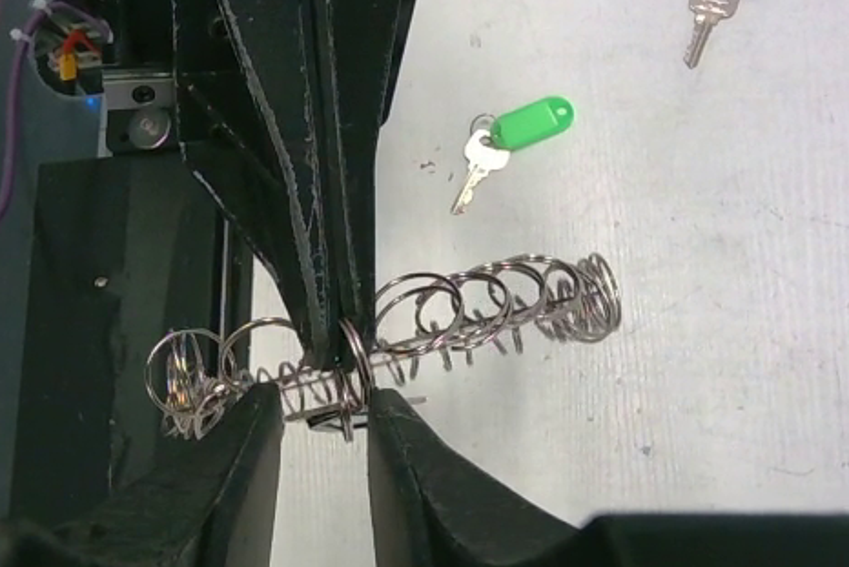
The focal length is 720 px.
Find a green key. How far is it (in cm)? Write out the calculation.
Pixel: (545, 117)
Endpoints: (493, 139), (570, 108)
Size in pixels = √((570 − 493)² + (139 − 108)²) = 83 px
Real size ≈ 4.8 cm
Depth = focal length × real size ÷ size in pixels = 720 × 4.8 ÷ 83 = 41.6 cm
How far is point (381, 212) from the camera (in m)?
0.434
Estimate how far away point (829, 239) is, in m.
0.371
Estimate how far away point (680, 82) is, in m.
0.404
